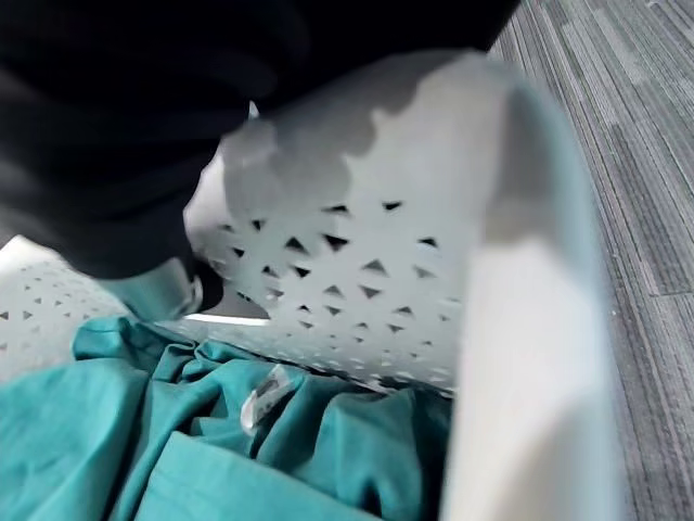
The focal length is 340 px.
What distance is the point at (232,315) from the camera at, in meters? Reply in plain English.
The distance between the lens and the point at (232,315) is 0.164 meters.
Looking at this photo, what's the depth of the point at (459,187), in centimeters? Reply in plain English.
Looking through the camera, the point at (459,187) is about 7.3 centimeters away.
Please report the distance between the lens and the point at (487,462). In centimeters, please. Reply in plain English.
Along the camera's viewing axis, the point at (487,462) is 6.4 centimeters out.
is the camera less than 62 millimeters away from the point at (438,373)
No.
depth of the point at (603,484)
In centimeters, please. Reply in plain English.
Measured from the camera, the point at (603,484) is 5.6 centimeters away.
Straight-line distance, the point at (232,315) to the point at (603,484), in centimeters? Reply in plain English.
The distance of the point at (232,315) from the point at (603,484) is about 14.5 centimeters.
